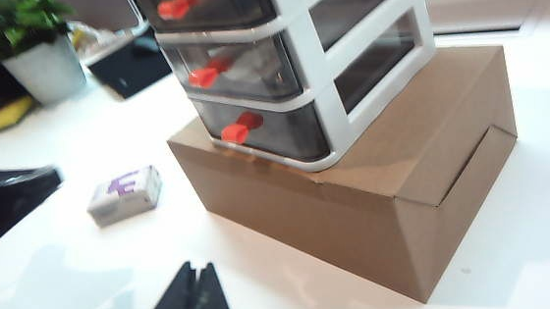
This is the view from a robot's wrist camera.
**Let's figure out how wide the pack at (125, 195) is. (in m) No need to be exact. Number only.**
0.05

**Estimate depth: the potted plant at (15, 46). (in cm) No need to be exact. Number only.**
92

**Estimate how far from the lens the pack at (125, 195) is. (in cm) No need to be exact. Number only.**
49

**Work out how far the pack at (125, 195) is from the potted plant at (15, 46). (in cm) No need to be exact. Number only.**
59

